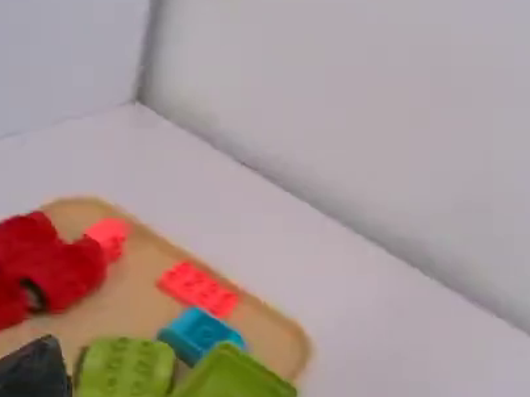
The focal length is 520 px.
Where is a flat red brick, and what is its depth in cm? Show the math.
Position in the image: (196, 287)
Endpoints: (165, 271), (234, 309)
Size in pixels = √((234 − 165)² + (309 − 271)²) = 79 px
Physical size ≈ 6.7 cm
Depth = focal length × physical size / size in pixels = 520 × 6.7 / 79 = 44.1 cm
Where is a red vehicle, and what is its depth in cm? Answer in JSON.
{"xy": [29, 256], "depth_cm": 37.7}
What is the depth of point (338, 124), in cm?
59.5
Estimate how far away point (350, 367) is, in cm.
42.7
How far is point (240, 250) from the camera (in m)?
0.51
